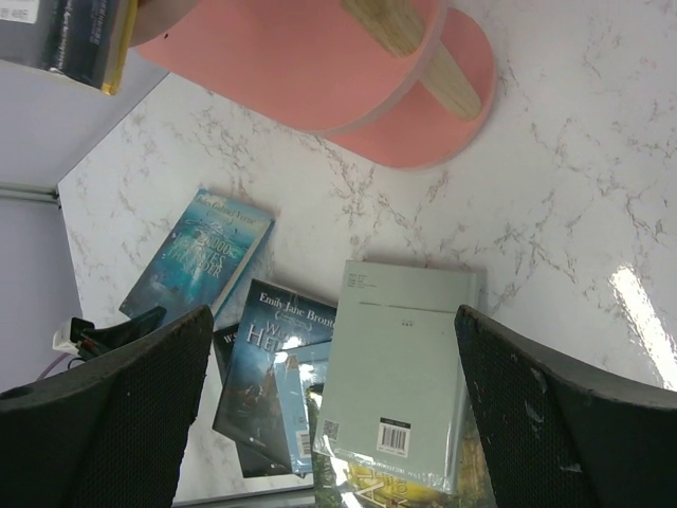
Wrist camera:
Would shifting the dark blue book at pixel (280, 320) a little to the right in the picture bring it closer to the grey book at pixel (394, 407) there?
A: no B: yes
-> B
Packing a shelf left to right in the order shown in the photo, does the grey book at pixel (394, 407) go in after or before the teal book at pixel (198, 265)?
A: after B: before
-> A
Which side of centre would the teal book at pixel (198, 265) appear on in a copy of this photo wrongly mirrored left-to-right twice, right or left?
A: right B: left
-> B
